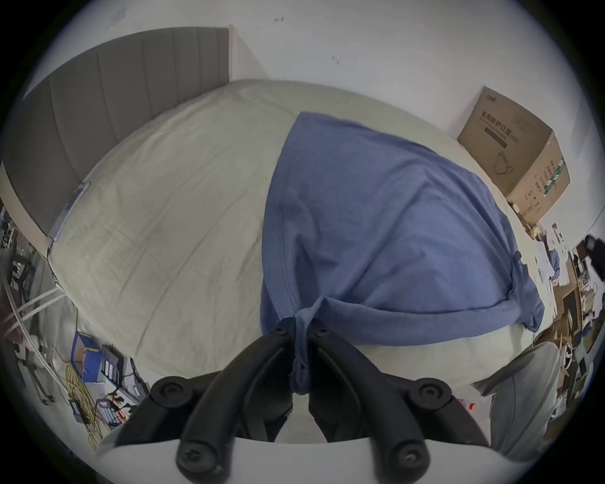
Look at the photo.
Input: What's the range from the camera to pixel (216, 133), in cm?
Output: ~27.7 cm
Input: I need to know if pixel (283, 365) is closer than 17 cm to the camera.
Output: Yes
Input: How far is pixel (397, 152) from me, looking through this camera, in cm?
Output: ~30.7 cm
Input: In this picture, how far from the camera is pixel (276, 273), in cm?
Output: ~14.6 cm
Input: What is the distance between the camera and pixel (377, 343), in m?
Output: ~0.126 m
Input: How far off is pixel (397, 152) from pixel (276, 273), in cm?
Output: ~34.4 cm
